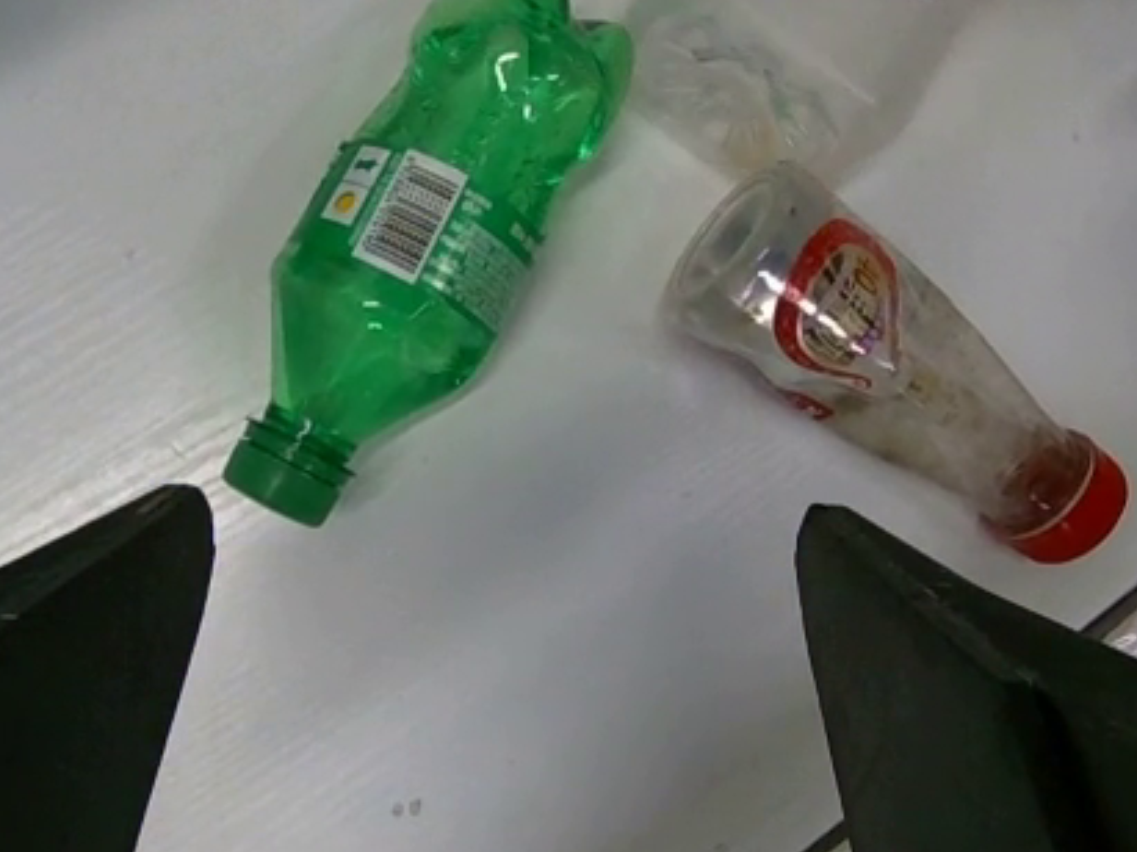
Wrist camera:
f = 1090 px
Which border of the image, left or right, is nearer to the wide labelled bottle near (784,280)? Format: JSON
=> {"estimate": "right"}
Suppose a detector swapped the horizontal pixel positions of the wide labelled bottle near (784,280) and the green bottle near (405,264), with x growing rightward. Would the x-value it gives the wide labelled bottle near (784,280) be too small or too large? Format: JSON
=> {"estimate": "too small"}
